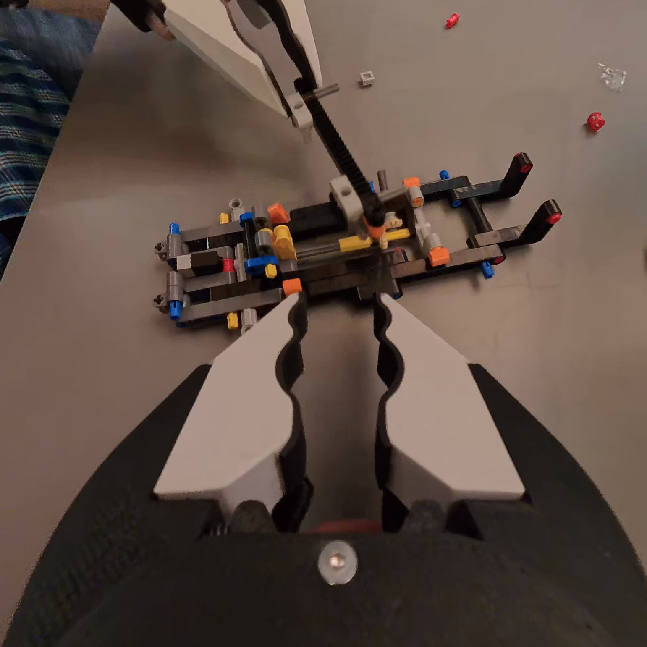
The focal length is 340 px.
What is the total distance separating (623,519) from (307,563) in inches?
6.11

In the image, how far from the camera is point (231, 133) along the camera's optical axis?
22.4 cm

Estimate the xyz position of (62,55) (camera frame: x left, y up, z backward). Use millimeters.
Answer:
(216, 223, -297)

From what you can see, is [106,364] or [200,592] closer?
[200,592]

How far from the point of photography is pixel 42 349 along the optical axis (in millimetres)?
181

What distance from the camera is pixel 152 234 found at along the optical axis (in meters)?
0.20

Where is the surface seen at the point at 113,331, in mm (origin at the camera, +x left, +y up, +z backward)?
(108, -4, -181)

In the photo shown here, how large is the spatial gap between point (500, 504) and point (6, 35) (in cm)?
45.0

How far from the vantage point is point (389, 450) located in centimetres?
7.0

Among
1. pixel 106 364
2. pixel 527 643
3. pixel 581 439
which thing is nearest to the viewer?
pixel 527 643

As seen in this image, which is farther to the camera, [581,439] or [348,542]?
[581,439]

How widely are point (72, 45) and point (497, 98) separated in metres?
0.35

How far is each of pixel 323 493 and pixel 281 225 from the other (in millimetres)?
130

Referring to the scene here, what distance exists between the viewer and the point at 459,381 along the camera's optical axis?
0.282ft

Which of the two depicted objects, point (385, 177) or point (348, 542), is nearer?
point (348, 542)

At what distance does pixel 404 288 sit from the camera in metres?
0.18

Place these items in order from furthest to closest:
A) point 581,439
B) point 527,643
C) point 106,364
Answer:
point 106,364 → point 581,439 → point 527,643

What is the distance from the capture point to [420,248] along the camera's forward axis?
0.18m

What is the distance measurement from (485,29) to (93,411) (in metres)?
0.35

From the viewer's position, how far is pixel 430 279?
0.577 ft

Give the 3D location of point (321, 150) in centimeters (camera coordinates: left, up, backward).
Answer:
(0.0, 10.8, -21.3)

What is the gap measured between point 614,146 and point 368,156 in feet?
0.48

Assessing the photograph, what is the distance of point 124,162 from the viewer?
0.22m
